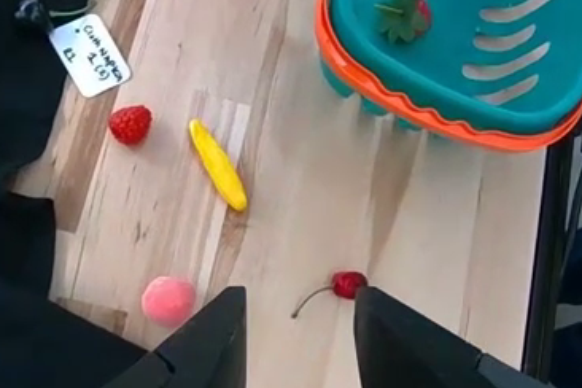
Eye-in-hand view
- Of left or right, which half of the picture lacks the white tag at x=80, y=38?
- Right
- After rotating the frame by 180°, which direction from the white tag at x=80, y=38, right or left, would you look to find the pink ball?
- Left
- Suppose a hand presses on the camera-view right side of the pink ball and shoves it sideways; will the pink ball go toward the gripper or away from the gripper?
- Away from the gripper
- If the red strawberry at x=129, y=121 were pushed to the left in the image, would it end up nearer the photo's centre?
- No
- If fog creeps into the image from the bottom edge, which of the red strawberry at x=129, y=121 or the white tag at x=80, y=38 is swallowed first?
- The red strawberry
